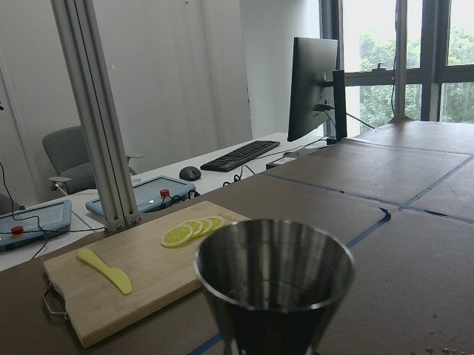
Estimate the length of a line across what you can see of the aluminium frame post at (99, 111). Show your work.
Physical size: about 6.2 cm
Opposite edges: (79, 116), (114, 108)
Size in the image = sqrt((114 - 79)^2 + (116 - 108)^2) = 36 px
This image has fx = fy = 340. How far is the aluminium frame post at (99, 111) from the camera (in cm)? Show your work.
Depth = focal length * physical size / size in the image = 340 * 6.2 / 36 = 58.6 cm
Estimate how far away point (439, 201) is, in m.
0.660
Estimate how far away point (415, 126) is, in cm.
128.8
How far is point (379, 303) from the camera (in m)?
0.414
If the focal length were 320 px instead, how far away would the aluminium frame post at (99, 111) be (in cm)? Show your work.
Depth = focal length * physical size / size in the image = 320 * 6.2 / 36 = 55.1 cm
